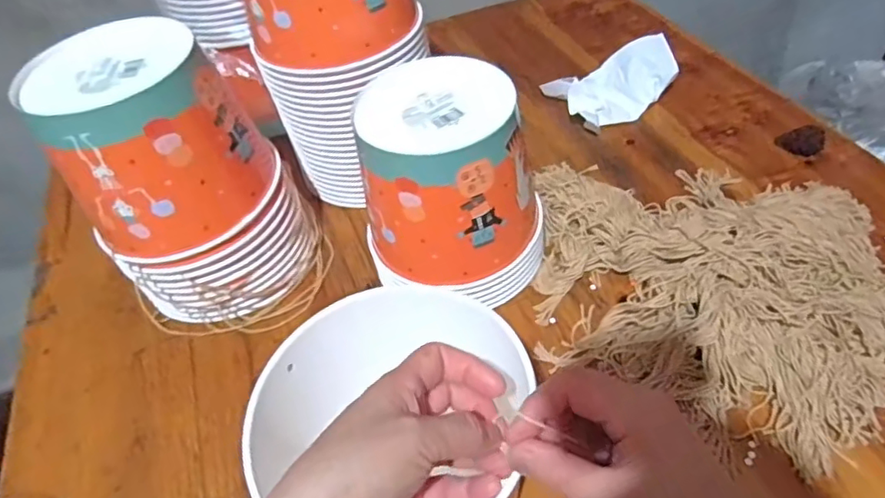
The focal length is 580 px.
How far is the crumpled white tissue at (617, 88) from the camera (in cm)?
71.5
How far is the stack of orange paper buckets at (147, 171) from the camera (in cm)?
50.8
